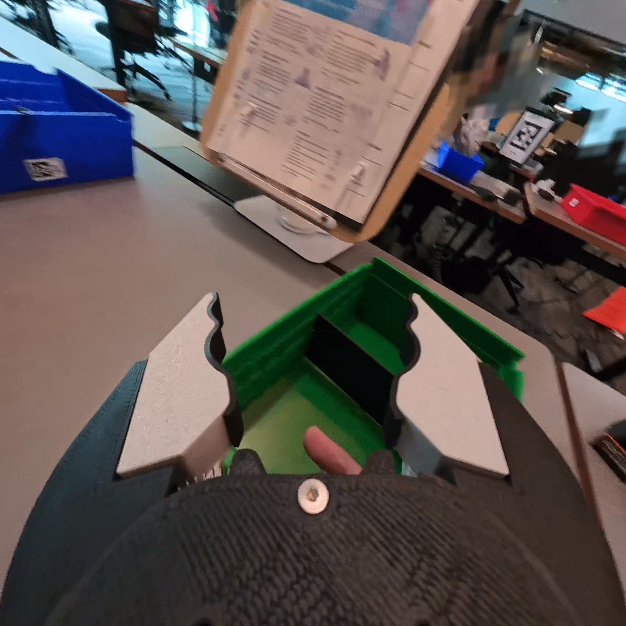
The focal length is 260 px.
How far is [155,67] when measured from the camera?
3829 mm

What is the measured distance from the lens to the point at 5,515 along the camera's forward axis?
0.581 feet

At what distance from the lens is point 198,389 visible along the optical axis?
7.5 cm

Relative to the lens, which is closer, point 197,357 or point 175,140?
point 197,357

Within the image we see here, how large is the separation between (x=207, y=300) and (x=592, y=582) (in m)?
0.13

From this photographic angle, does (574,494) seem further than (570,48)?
No

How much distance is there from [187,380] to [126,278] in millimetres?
335

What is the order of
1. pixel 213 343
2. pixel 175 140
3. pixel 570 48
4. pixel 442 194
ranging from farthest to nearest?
pixel 570 48
pixel 442 194
pixel 175 140
pixel 213 343

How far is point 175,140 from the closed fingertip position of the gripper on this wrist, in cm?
75.7

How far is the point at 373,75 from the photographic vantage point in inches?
13.83

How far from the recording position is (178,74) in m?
4.05

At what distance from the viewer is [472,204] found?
54.63 inches

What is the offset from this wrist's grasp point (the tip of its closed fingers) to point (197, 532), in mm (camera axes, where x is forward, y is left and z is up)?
(-108, 20, -52)

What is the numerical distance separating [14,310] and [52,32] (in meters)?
4.29

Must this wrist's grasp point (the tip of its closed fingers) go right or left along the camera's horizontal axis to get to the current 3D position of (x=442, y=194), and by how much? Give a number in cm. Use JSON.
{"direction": "right", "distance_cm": 74.2}

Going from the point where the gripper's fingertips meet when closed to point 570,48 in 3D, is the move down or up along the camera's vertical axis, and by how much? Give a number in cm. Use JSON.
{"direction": "up", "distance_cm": 449.4}

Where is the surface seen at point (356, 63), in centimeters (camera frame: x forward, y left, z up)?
(35.5, -5.9, 33.7)

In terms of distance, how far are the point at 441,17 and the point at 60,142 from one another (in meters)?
0.54

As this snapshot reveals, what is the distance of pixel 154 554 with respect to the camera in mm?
43

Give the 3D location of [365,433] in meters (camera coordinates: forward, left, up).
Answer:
(0.290, -0.058, -0.133)

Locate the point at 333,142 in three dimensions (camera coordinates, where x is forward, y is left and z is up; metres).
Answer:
(0.379, -0.029, 0.245)

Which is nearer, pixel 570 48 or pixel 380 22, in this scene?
pixel 380 22

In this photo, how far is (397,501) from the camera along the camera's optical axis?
1.93 inches

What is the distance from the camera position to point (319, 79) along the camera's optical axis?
370mm

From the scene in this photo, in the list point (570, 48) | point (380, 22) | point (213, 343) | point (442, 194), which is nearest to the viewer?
point (213, 343)

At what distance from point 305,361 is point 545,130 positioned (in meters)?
2.49

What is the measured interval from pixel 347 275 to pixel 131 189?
1.437 ft
